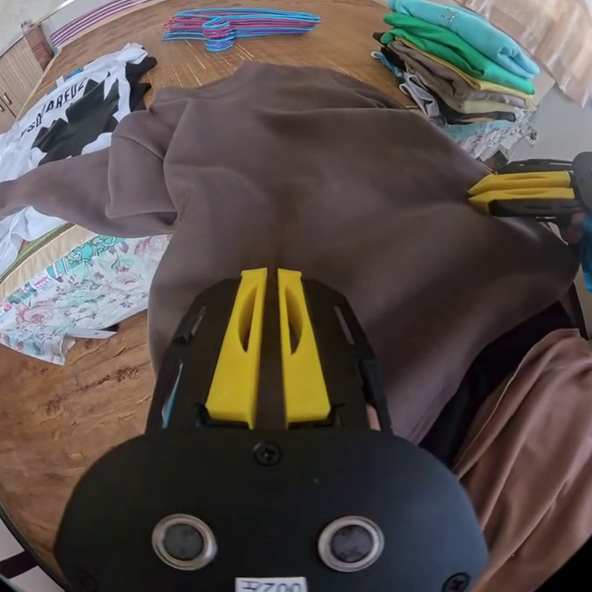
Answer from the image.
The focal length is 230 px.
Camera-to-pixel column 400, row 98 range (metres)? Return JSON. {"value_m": 0.410}
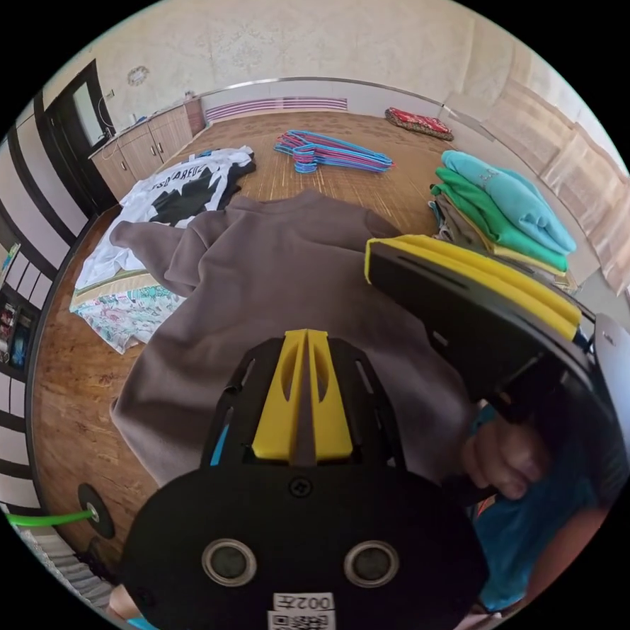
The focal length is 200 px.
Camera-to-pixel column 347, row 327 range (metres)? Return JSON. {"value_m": 0.291}
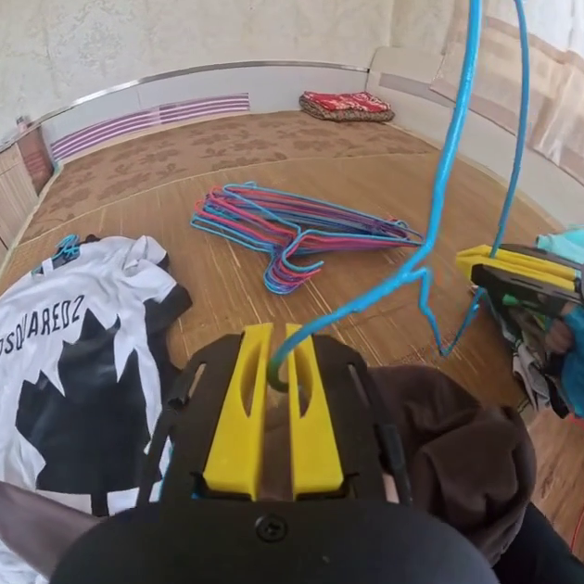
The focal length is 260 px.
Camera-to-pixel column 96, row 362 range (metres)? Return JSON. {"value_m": 0.371}
